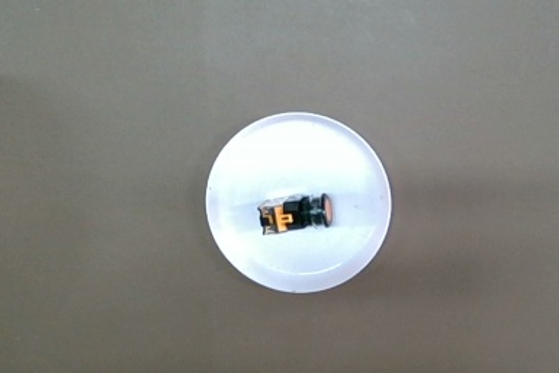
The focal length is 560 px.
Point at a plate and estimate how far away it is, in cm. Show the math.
Pixel: (289, 157)
Endpoints: (233, 137), (364, 268)
Size in pixels = √((364 - 233)² + (268 - 137)²) = 185 px
Real size ≈ 17.9 cm
Distance from the camera = focal length × real size / size in pixels = 560 × 17.9 / 185 = 54.2 cm
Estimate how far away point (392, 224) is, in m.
0.556
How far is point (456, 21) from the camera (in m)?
0.516
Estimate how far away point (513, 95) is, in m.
0.529
